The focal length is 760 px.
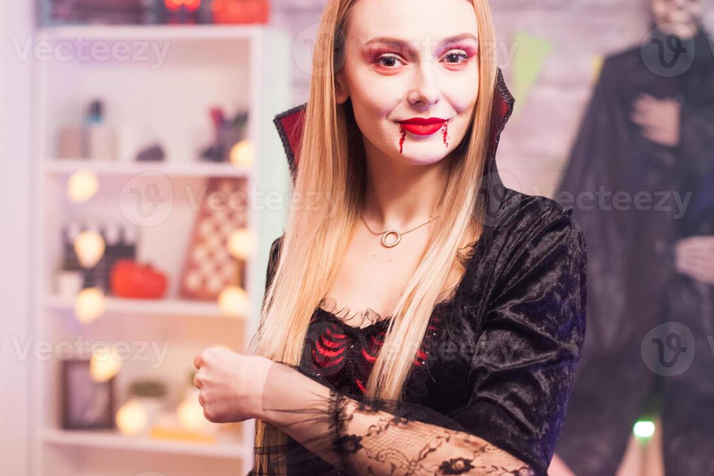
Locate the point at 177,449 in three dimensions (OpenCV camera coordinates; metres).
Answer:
(-0.67, 0.78, 2.85)

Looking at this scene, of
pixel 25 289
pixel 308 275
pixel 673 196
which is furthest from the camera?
pixel 25 289

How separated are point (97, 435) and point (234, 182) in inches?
43.1

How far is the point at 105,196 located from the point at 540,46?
5.97 ft

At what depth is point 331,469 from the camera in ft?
3.72

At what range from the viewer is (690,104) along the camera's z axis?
2527 millimetres

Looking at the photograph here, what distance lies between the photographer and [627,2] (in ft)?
8.71

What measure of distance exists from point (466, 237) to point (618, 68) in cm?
175

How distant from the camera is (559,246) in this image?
1.05 metres

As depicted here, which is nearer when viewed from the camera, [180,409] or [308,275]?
[308,275]

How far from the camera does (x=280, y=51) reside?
2.88m

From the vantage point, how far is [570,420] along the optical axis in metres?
2.64

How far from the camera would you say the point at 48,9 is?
9.55 ft

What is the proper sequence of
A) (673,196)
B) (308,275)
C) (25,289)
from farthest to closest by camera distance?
(25,289)
(673,196)
(308,275)

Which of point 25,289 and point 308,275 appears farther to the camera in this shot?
point 25,289

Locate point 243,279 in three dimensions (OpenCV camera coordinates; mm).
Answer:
(-419, 152, 2824)

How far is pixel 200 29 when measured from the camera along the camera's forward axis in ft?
9.09

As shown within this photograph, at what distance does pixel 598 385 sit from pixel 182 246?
169 cm

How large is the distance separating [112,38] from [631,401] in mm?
2294

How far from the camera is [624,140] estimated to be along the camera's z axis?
2.59 m

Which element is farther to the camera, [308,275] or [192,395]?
[192,395]

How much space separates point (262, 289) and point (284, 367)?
5.94 ft

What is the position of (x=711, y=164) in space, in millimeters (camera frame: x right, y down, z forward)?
(1187, -245, 2525)
